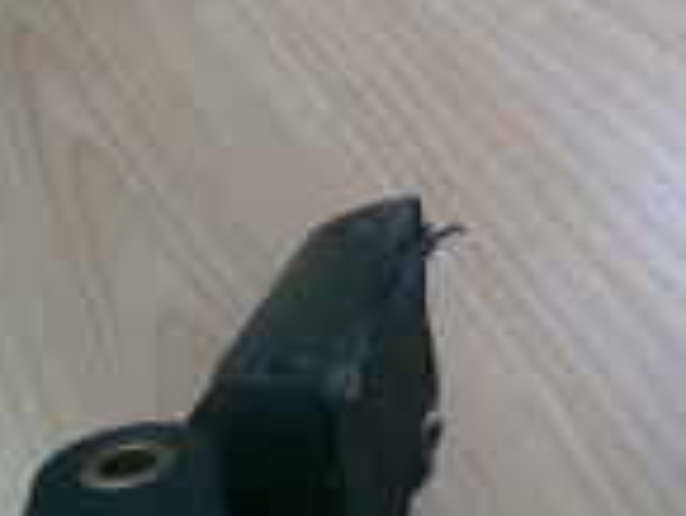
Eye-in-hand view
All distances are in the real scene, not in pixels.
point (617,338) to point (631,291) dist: 1 cm
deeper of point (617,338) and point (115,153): point (115,153)
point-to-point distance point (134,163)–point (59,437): 6 cm
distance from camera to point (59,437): 22 cm
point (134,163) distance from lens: 25 cm
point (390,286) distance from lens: 9 cm
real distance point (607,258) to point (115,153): 12 cm
